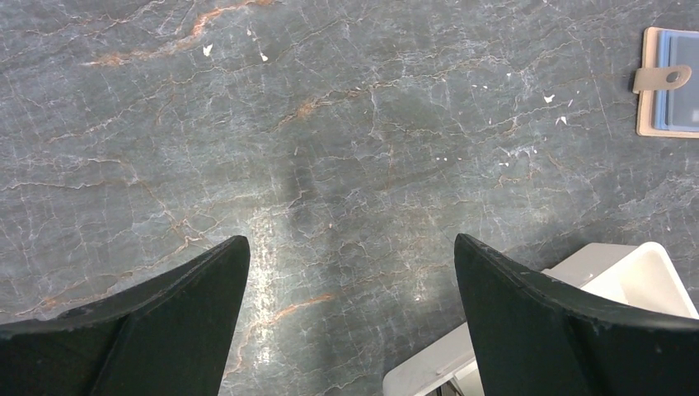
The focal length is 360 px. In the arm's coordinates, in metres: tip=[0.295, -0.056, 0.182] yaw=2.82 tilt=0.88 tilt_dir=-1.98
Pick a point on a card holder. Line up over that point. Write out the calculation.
Card holder: at (656, 80)
Where the gripper would land: (334, 219)
Offset right in the picture ~ 0.292 m
Offset up in the picture ~ 0.123 m
Picture right, in the arm's axes = (cos(yaw), sin(yaw)) = (cos(2.82), sin(2.82)) = (-0.949, 0.316)
Picture up, in the arm's axes = (-sin(yaw), cos(yaw)) = (-0.316, -0.949)
Move = offset right * picture right + offset up * picture up = 0.292 * (-0.949, 0.316) + 0.123 * (-0.316, -0.949) = (-0.316, -0.024) m
New position = tip + move = (0.295, -0.056) + (-0.316, -0.024) = (-0.021, -0.080) m
Length of the move = sqrt((-0.316)**2 + (-0.024)**2) = 0.317 m
Lined up before the move (within 0.02 m)? 0.317 >= 0.02, so no
